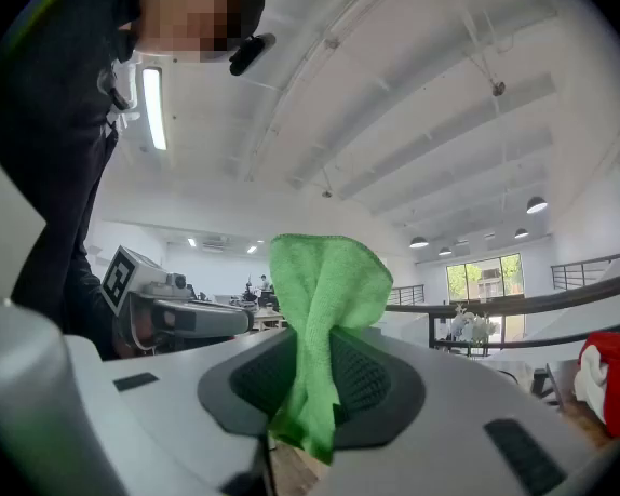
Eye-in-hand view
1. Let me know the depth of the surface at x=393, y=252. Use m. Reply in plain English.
It's about 4.91 m away.
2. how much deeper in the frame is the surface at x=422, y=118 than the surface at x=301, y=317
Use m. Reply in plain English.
That's about 1.87 m.
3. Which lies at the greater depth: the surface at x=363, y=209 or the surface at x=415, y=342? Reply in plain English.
The surface at x=363, y=209, by depth.
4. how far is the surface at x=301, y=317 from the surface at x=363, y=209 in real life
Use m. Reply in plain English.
I'd say 4.91 m.
